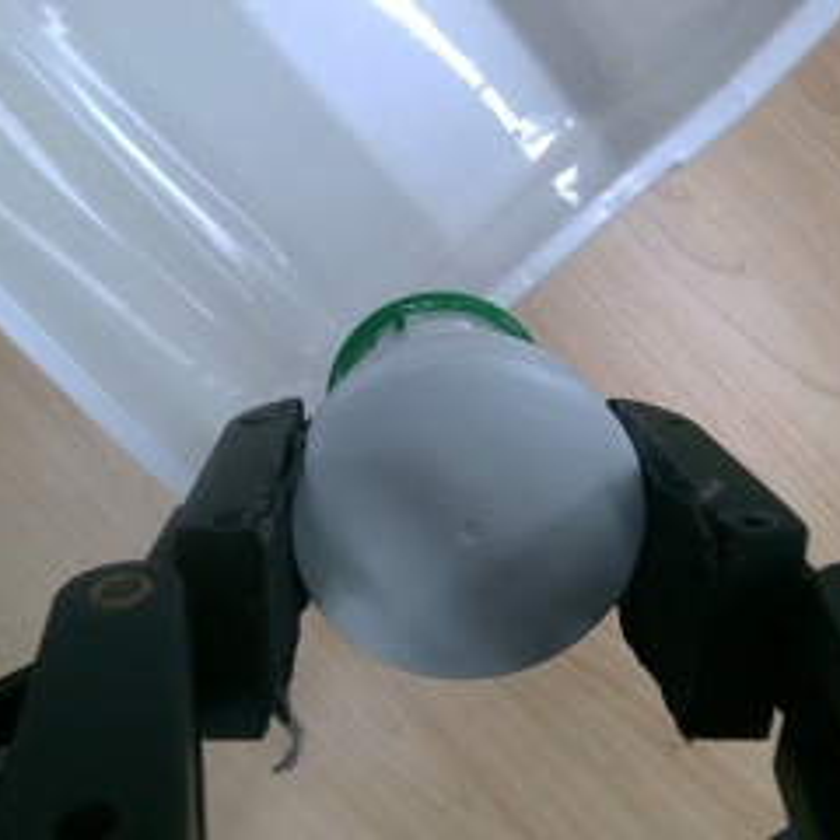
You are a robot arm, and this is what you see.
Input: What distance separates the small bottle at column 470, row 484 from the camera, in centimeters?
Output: 8.4 cm
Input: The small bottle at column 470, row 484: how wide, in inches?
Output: 1.6 in
